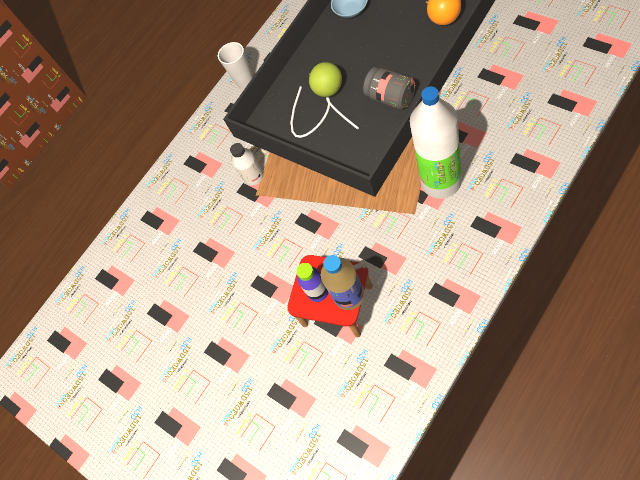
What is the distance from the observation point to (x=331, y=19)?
1733mm

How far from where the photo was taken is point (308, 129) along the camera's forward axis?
1603mm

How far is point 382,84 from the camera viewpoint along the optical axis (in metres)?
1.522

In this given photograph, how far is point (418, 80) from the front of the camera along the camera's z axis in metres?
1.591

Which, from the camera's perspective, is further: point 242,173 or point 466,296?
point 242,173

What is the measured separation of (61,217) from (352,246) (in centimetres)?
143.3

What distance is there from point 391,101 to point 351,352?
1.883 ft

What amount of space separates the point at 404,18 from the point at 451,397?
3.353 ft

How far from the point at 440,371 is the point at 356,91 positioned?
27.66 inches

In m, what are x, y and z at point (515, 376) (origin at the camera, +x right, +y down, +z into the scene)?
(0.540, 0.377, 1.868)

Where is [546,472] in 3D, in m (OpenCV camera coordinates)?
(0.586, 0.602, 1.749)

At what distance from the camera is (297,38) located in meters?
1.699

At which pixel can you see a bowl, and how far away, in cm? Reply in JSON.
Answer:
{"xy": [348, 7], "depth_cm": 173.1}

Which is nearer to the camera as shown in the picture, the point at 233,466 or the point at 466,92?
the point at 233,466

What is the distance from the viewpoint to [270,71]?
165.6 centimetres

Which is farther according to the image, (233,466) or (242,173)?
(242,173)

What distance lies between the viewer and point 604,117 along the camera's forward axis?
144.5 cm

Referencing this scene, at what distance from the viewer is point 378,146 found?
153.9 cm
